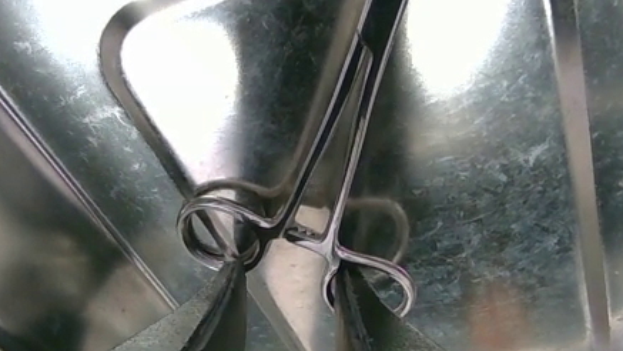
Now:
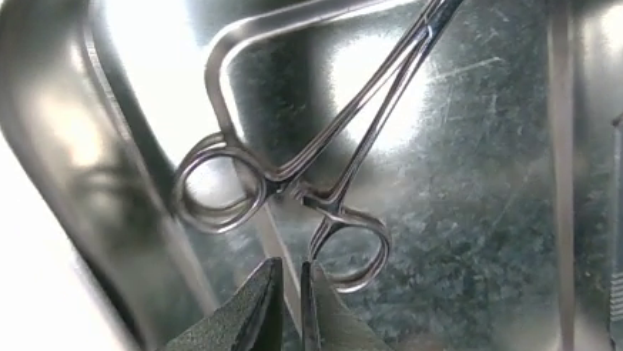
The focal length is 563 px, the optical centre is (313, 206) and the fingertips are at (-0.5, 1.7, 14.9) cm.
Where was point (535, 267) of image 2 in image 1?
[550, 269]
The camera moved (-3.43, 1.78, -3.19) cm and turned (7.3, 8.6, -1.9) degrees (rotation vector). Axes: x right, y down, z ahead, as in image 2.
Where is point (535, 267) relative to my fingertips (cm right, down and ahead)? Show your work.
Match in image 1: (550, 269)
Lens distortion: small
Without the rotation = (550, 269) rotated by (-7.3, -8.6, 1.9) degrees = (457, 344)
Disparity in x = 457 − 535 = -78 px
Pixels from centre = 457 − 313 = 144 px
Depth = (focal length × move right − pixels from centre × move ahead) / disparity = (563 × (-3.43) − 144 × (-3.19)) / (-78) = (-1931.09 − (-459.36)) / (-78) = -1471.73 / (-78) = 18.9 cm
Right of the camera = (x − centre x) × depth / focal length = (535 − 313) × 18.9 / 563 = 7.5 cm
Down from the camera = (y − centre y) × depth / focal length = (267 − 206) × 18.9 / 563 = 2.0 cm
Offset = (right, down, depth) − fingertips = (7.5, 2.0, 18.9) − (-0.5, 1.7, 14.9) = (8.0, 0.3, 4.0) cm
Between the fingers? no
